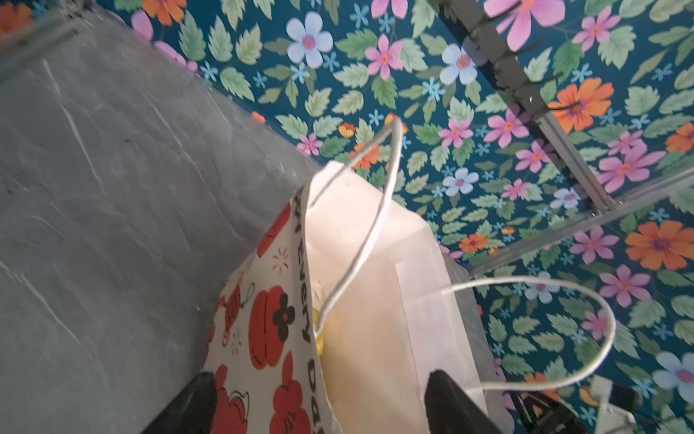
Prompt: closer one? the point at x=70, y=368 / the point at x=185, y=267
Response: The point at x=70, y=368

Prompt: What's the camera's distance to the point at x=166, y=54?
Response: ~21.5 inches

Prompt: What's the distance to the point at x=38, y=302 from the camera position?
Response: ~9.9 inches

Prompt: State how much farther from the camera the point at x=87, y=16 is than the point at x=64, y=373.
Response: ~8.4 inches

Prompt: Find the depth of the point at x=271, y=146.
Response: ~23.8 inches

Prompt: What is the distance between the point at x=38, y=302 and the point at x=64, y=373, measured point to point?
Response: ~2.8 inches

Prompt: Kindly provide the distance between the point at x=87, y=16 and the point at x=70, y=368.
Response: ~20.8 inches

